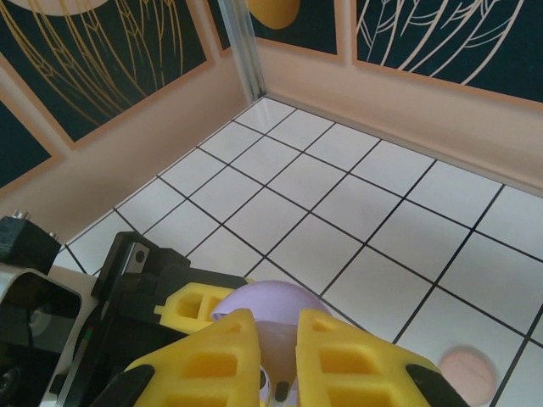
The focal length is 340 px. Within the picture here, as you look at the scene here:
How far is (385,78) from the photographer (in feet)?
1.795

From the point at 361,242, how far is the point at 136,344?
0.369 meters

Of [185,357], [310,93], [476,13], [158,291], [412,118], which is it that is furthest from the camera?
[310,93]

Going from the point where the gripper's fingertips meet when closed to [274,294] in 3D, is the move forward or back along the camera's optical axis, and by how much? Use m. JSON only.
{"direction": "forward", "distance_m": 0.018}

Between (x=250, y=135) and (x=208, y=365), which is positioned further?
(x=250, y=135)

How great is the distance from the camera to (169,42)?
0.628 meters

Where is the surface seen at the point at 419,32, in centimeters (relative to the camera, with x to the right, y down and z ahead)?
(20.6, -24.3, 46.2)

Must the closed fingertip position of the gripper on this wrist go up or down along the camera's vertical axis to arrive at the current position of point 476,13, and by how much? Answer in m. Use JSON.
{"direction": "up", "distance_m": 0.267}

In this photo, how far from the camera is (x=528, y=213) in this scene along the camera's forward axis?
0.440m

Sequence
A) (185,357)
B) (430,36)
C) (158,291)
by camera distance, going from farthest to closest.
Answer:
(430,36) → (158,291) → (185,357)

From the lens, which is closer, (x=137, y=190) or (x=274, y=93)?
(x=137, y=190)

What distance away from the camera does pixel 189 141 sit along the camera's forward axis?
2.415 ft

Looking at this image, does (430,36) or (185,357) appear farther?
(430,36)

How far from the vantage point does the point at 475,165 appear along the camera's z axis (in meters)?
0.515

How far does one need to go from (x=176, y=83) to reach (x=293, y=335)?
2.213 ft

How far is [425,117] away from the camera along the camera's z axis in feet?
1.771

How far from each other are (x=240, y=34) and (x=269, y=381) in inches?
29.22

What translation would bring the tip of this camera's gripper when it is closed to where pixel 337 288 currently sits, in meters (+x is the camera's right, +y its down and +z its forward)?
(0.082, 0.070, 0.335)

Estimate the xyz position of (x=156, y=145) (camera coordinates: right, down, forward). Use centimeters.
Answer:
(-23.8, -12.8, 69.4)

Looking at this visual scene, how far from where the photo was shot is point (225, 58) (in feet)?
2.383

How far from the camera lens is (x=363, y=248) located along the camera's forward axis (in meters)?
0.458

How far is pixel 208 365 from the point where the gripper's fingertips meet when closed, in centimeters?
2.7

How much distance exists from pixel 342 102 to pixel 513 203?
34.2 centimetres

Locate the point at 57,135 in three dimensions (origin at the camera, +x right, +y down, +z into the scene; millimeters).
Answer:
(-362, -121, 561)

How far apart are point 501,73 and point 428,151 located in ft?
0.505

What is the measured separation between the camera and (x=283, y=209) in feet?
1.747

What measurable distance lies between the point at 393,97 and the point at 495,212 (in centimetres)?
24.2
